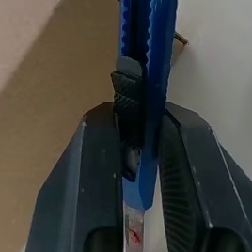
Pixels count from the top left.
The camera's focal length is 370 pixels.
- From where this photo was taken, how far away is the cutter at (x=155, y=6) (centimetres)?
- 7.5 cm.
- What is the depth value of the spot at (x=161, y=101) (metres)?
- It's roughly 0.085 m from the lens.
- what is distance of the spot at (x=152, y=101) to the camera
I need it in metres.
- That's 0.085 m.
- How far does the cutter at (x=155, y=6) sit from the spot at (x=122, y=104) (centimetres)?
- 2.5 cm or so.
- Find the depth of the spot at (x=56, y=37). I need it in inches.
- Depth: 4.2 in.
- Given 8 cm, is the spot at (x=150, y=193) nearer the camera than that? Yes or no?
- No.
